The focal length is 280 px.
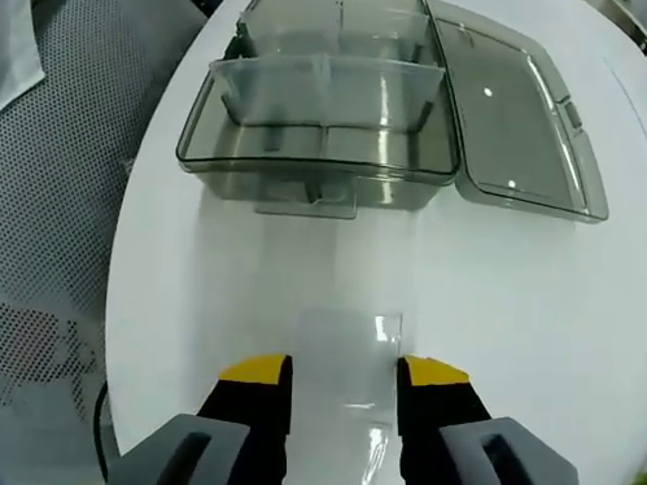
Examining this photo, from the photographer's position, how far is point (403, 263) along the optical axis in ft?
0.427

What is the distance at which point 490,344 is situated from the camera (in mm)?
117

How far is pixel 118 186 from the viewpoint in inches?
6.28

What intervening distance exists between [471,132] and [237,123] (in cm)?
13.3

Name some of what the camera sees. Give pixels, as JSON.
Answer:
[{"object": "clear divider", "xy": [370, 348]}]

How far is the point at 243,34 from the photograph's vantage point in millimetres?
123

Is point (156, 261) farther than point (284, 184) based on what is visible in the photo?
Yes

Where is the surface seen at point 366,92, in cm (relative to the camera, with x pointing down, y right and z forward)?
(-7.5, 2.0, 12.1)

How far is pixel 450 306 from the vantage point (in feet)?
0.406

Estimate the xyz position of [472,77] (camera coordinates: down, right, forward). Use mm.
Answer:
(-101, 89, 127)

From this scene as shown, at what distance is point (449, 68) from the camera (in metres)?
0.107

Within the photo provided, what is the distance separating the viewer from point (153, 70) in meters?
0.171

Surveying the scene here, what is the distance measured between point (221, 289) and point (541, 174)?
184mm

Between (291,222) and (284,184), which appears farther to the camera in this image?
(291,222)

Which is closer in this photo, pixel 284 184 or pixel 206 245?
pixel 284 184

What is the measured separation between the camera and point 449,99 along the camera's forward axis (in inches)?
4.01

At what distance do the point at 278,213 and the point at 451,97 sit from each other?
0.336 ft

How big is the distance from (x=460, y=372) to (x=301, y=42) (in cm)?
22.8
